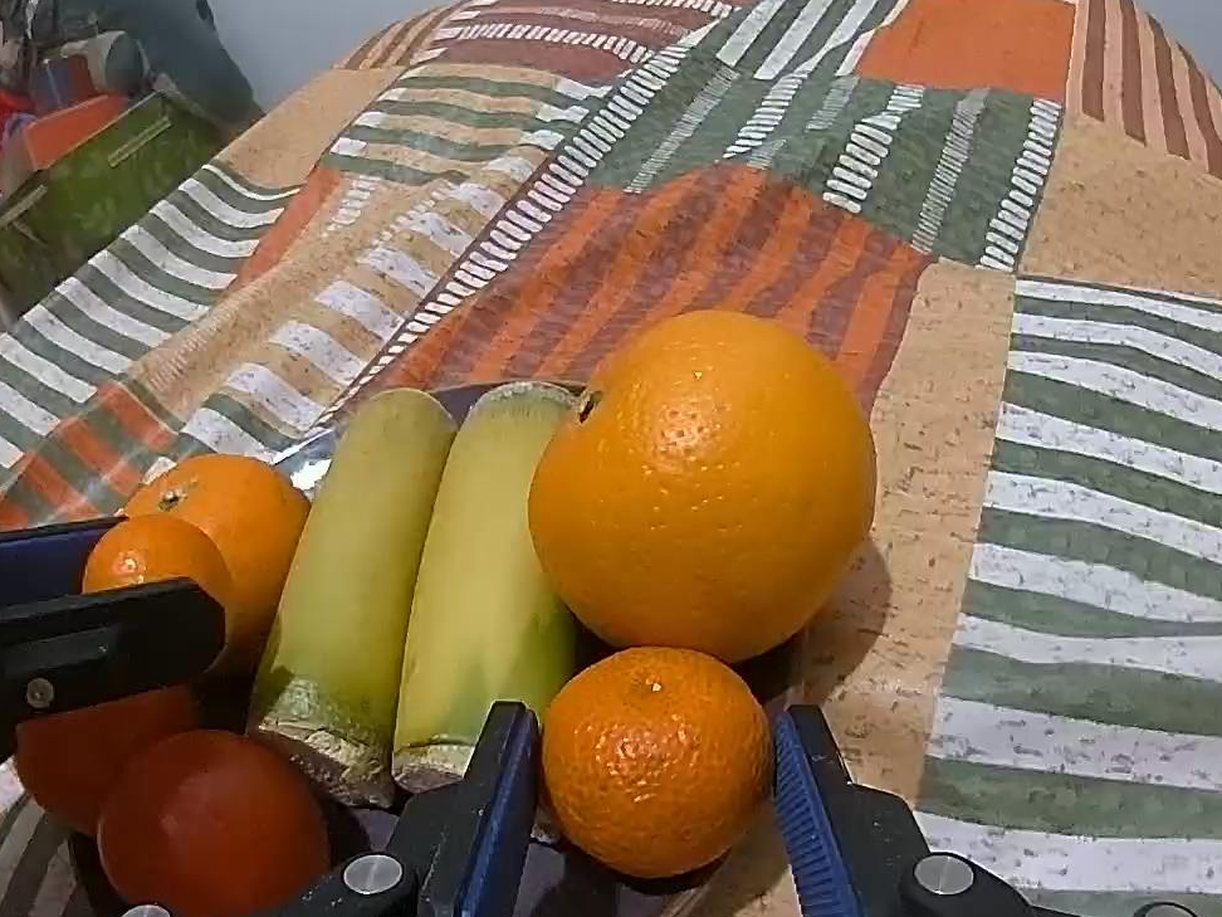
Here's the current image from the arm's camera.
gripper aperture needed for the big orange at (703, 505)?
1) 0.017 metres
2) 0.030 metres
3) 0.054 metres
3) 0.054 metres

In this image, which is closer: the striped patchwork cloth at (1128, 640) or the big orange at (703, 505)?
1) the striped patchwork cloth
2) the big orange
2) the big orange

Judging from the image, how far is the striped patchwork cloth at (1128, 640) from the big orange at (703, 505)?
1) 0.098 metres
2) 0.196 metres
1) 0.098 metres

